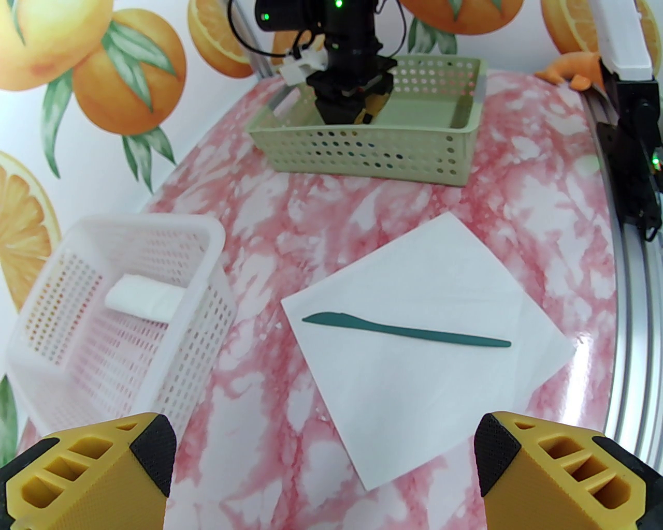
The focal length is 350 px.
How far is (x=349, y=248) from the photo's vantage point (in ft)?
1.194

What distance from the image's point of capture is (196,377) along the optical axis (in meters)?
0.295

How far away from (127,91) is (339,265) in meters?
0.519

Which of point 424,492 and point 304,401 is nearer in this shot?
point 424,492

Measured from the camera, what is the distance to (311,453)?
0.833ft

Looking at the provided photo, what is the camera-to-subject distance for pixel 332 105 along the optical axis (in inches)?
14.72

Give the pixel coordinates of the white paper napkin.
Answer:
[421, 393]

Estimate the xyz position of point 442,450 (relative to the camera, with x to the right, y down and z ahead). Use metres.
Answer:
(0.090, 0.137, 0.224)

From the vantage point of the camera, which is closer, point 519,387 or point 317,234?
point 519,387

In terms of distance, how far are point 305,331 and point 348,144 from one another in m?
0.212

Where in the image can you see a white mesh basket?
[206,243]

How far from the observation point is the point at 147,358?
35.5cm

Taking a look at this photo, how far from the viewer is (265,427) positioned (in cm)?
27.9

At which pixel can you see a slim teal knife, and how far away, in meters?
(409, 329), 0.289 meters

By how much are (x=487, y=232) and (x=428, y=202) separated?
0.076m

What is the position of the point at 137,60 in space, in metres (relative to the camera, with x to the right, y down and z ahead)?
(-0.352, -0.391, 0.496)

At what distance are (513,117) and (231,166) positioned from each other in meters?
0.443

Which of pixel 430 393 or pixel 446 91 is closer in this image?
pixel 430 393

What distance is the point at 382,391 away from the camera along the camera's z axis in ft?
0.879

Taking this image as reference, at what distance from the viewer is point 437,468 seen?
0.217m
